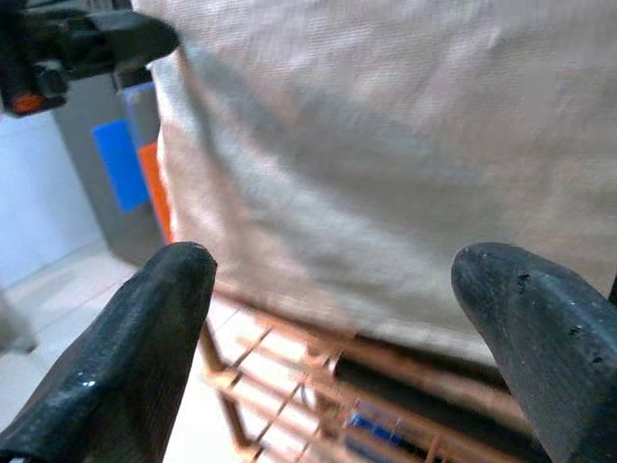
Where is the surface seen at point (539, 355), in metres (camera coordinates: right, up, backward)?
(0.042, -0.023, -0.070)

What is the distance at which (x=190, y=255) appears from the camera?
90 millimetres

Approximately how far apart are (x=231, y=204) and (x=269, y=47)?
13.6 centimetres

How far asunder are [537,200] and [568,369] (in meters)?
0.177

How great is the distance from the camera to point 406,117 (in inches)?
8.98

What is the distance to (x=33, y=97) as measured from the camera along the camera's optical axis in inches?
7.98

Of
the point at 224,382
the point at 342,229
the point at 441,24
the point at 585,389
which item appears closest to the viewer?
the point at 585,389

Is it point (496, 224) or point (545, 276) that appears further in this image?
point (496, 224)

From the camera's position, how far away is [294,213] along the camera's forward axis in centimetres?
30.3

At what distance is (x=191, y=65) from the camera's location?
279mm

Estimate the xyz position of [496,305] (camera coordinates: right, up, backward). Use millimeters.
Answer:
(41, -17, -84)

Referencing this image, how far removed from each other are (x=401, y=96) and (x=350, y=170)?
0.060 m

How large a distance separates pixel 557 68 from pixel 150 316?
208 millimetres

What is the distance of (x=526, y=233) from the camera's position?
0.732 ft

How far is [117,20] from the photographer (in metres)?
0.225

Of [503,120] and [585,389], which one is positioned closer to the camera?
[585,389]

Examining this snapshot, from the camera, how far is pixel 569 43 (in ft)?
0.583

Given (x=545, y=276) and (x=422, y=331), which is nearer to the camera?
(x=545, y=276)

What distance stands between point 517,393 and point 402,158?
178mm

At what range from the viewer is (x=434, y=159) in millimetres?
232

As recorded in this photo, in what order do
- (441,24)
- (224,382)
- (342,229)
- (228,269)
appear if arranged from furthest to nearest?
(224,382) → (228,269) → (342,229) → (441,24)

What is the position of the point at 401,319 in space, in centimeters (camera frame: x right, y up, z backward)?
(7.1, -7.2, -30.1)

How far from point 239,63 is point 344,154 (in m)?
0.095
